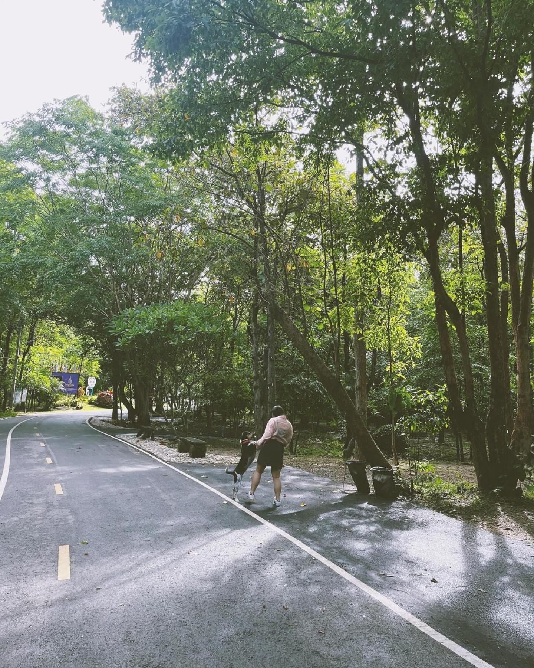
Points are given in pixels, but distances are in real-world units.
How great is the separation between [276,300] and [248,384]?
10.2 meters

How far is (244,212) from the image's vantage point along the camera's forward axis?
51.6 feet

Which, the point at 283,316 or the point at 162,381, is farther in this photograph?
the point at 162,381

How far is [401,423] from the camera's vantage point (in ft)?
37.6

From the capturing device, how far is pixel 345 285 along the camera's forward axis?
47.6 feet

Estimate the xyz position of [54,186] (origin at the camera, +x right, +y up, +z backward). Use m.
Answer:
(-10.03, 6.95, -22.97)

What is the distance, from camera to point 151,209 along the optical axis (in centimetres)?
2153

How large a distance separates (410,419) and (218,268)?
11.0 meters

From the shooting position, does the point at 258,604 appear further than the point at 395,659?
Yes

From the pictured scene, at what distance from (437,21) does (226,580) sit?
9261 mm

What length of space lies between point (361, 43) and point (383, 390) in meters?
16.3

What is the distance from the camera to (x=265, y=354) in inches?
873

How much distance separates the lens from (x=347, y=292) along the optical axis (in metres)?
14.3

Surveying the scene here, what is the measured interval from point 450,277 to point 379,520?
20.5ft

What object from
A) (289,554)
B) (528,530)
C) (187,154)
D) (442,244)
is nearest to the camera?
(289,554)

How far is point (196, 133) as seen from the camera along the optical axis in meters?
10.0

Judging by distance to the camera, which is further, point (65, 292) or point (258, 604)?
point (65, 292)

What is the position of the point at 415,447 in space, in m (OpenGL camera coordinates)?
(6.18, -4.71, -20.22)

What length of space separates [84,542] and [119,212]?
1806 cm

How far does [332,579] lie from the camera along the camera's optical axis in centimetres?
554

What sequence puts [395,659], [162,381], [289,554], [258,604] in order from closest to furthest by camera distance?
[395,659]
[258,604]
[289,554]
[162,381]

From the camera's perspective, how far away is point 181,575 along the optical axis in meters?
5.51

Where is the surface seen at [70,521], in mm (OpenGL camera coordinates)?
(-3129, -2987, -7730)
